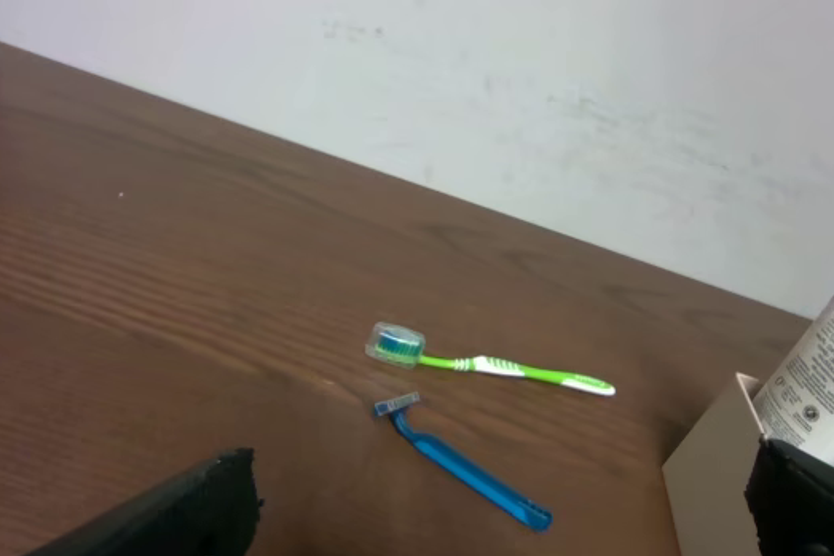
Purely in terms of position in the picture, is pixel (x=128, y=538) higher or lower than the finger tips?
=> lower
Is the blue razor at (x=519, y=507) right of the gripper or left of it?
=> right
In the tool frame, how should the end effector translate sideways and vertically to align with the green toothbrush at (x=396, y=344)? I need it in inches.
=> 2.5 inches left, 4.4 inches down
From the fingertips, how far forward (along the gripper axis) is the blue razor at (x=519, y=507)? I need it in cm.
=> 12.9 centimeters
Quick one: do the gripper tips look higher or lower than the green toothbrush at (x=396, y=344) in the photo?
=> lower
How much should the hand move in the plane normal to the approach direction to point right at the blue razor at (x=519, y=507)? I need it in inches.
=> 0.6 inches right, 6.2 inches down
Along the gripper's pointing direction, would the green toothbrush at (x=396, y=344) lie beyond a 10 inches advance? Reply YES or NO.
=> NO
